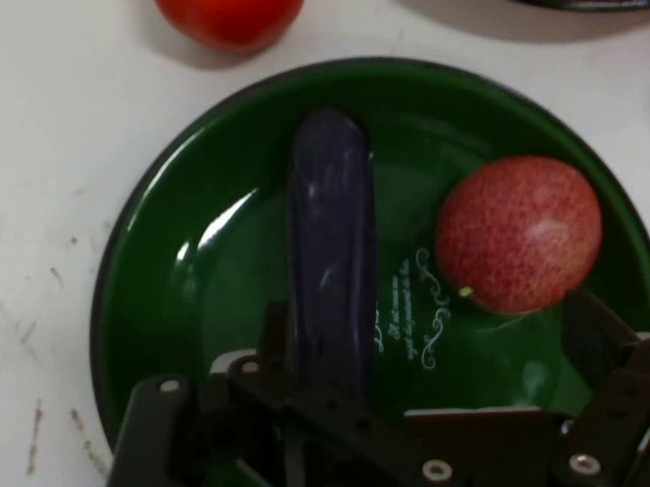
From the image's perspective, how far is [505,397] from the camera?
25.3cm

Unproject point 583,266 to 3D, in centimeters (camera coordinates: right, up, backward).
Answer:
(9.2, -0.8, -22.1)

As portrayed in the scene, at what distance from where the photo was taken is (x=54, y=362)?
0.261m

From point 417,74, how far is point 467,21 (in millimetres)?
64

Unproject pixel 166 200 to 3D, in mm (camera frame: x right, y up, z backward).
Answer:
(-67, 18, -257)

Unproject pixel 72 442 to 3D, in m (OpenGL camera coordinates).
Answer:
(-0.103, -0.081, -0.252)

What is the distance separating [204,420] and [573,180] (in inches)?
6.30

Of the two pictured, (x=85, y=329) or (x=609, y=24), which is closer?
(x=85, y=329)

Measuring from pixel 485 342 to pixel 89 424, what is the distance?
16.7 centimetres

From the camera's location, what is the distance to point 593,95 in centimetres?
29.1

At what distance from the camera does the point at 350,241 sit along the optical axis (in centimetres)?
23.5

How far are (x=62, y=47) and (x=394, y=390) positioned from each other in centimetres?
22.7

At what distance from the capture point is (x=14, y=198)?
282 millimetres

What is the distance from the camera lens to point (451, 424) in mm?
116

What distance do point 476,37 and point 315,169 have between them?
120 millimetres

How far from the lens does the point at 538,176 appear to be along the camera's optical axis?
0.725 feet

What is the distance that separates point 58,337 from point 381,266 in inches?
5.56

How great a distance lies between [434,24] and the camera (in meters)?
0.303

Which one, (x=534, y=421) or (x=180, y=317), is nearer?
(x=534, y=421)

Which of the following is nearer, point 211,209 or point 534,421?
point 534,421

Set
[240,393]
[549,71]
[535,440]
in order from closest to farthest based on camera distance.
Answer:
[535,440] < [240,393] < [549,71]

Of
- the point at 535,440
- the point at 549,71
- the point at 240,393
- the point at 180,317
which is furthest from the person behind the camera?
the point at 549,71

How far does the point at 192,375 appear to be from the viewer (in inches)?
10.10
